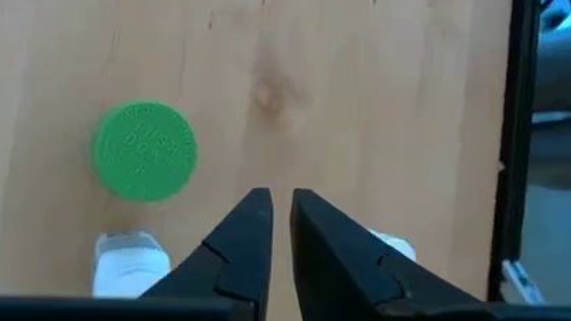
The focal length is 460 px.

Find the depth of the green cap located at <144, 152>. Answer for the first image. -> approx. 19.4cm
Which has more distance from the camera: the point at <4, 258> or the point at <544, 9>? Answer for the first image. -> the point at <544, 9>
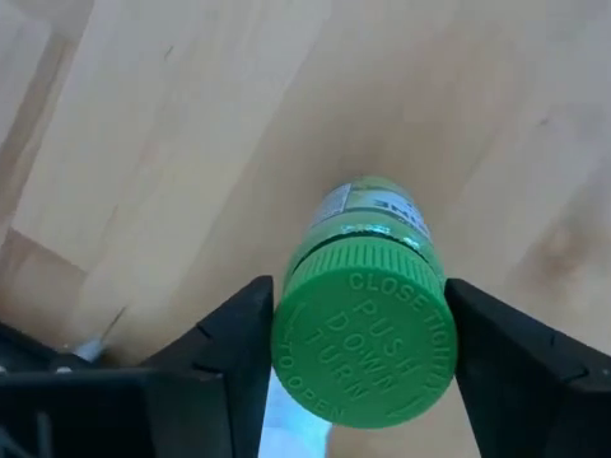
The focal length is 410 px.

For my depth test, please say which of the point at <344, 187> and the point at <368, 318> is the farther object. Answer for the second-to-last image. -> the point at <344, 187>
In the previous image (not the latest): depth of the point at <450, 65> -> approx. 38.7cm
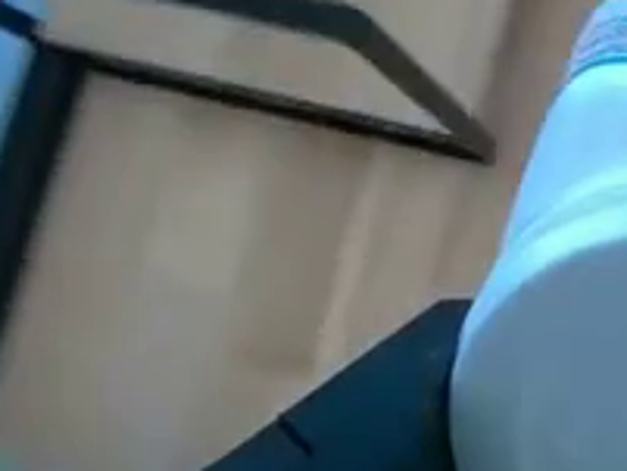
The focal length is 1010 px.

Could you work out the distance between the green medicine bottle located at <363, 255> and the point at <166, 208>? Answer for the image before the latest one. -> approx. 14.2cm
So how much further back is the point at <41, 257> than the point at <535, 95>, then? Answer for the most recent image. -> approx. 7.5cm
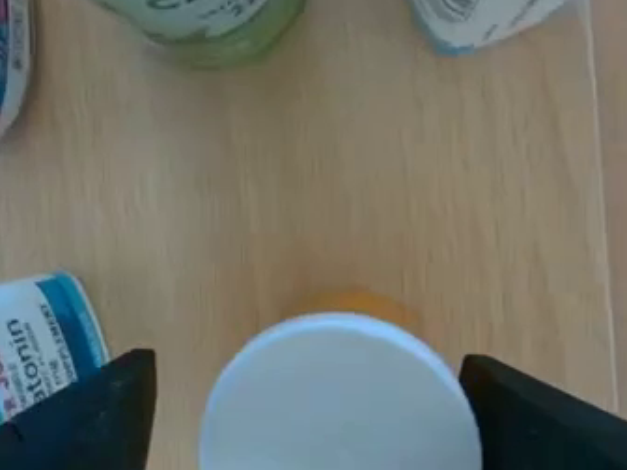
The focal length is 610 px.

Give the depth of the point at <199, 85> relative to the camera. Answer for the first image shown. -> approx. 29.7cm
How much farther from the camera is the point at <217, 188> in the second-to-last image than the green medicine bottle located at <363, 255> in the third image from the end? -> 38.8cm
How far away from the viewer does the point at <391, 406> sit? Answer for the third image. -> approx. 8.0cm
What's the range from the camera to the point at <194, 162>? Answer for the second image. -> approx. 20.1cm
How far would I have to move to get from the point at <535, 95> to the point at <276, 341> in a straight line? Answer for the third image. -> approx. 15.6cm
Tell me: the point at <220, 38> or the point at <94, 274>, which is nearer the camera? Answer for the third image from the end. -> the point at <220, 38>
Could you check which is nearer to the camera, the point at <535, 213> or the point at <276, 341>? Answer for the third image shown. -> the point at <535, 213>
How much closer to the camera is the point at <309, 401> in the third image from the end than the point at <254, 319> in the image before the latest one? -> 36.9cm
